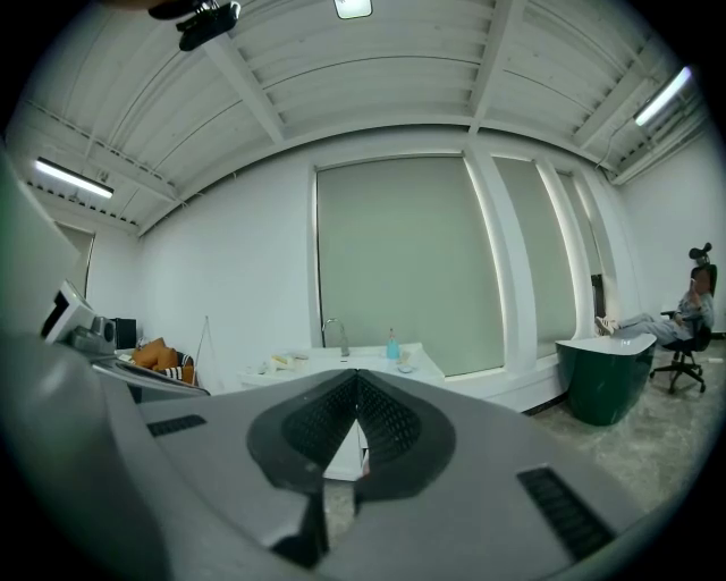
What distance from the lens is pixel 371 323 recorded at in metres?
1.33

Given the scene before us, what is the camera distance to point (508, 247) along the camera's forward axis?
1.07 m

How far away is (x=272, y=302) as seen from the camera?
1.25m

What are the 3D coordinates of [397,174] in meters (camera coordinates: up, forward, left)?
(1.060, 1.410, -0.319)

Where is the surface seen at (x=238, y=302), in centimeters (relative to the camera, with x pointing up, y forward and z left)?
(-12.6, 129.8, 108.3)

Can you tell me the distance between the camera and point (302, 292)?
1224 mm

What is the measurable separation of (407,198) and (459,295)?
3.080 feet

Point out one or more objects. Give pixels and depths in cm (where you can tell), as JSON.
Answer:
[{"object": "vanity", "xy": [329, 361], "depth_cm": 103.2}, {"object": "office chair", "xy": [683, 345]}]

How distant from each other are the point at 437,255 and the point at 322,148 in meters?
1.47

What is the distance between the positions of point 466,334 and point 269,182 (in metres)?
2.24

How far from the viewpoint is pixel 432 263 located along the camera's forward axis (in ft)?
4.29

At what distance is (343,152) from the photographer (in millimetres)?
1369

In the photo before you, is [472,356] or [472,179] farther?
[472,179]

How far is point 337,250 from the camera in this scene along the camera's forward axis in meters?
1.42

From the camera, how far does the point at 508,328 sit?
112.0cm

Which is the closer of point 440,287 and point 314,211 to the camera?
point 440,287

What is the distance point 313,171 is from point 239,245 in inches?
39.20
